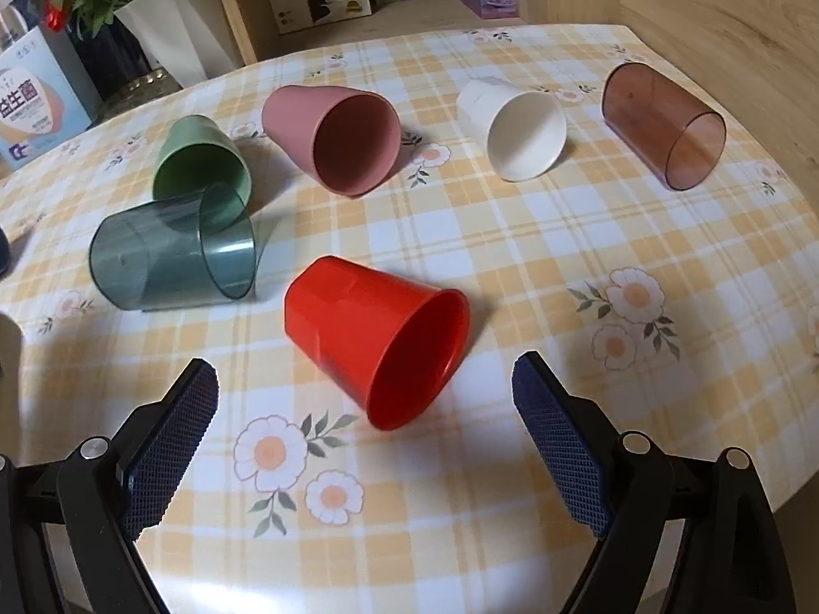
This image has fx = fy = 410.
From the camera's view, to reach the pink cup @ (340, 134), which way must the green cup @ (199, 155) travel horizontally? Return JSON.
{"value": "right"}
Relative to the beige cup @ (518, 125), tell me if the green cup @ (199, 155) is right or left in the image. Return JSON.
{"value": "left"}
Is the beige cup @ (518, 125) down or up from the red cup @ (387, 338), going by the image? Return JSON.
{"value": "up"}
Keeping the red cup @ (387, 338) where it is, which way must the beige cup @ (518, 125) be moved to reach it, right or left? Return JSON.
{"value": "left"}
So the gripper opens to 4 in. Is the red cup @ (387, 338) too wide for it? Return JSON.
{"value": false}
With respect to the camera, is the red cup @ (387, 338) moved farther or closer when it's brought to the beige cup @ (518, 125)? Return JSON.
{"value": "farther"}
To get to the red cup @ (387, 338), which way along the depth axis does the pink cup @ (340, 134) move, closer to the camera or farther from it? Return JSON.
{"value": "closer"}
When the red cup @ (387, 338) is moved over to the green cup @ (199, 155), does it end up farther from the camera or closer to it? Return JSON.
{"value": "farther"}
